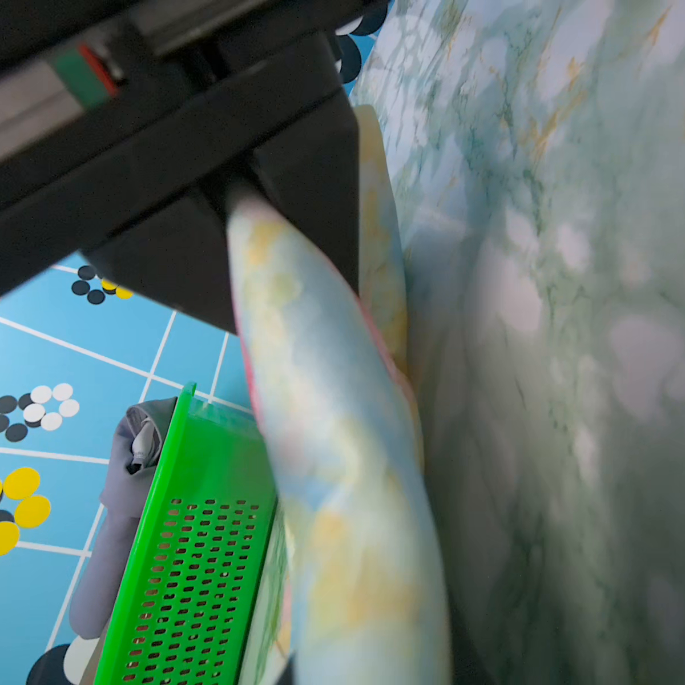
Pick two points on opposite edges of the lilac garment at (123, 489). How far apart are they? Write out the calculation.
Actual span ≈ 25.6 cm
Edge pixels: (79, 635), (150, 401)
Apparent span = √((150 − 79)² + (635 − 401)²) = 245 px
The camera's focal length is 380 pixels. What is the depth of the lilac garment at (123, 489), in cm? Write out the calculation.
Depth = focal length × actual span ÷ apparent span = 380 × 25.6 ÷ 245 = 39.7 cm
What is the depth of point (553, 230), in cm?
11.8
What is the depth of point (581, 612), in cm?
8.4
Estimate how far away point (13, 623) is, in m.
0.436
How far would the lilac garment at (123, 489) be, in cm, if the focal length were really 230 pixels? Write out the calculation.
Depth = focal length × actual span ÷ apparent span = 230 × 25.6 ÷ 245 = 24.0 cm
